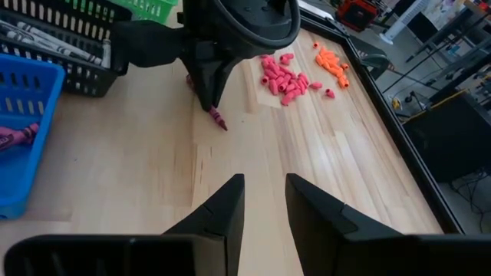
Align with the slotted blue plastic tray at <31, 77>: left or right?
left
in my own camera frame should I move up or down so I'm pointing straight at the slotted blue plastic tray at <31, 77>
up
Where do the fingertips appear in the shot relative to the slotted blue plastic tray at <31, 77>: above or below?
below
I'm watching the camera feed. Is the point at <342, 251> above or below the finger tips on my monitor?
below
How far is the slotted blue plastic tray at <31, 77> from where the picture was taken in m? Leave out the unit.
0.191
